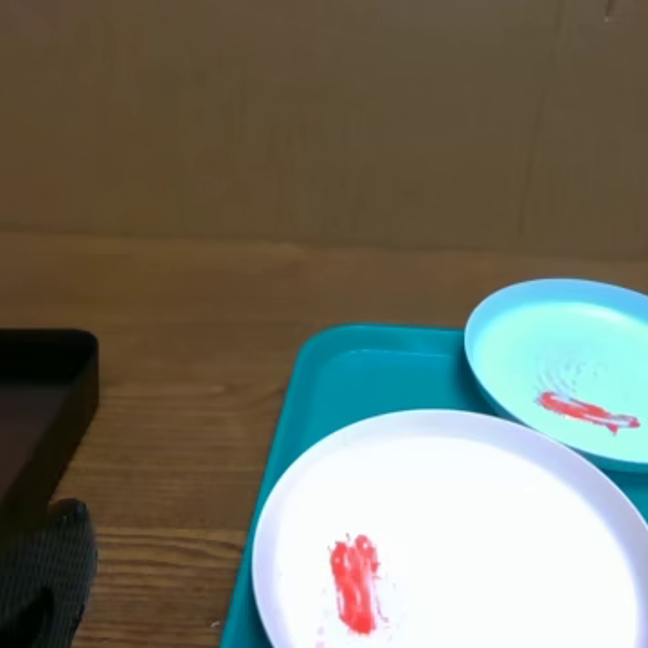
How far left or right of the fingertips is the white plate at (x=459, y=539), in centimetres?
For the white plate at (x=459, y=539): 4.0 cm right.
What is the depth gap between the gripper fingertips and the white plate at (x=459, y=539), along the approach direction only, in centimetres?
The white plate at (x=459, y=539) is 14.3 cm ahead.
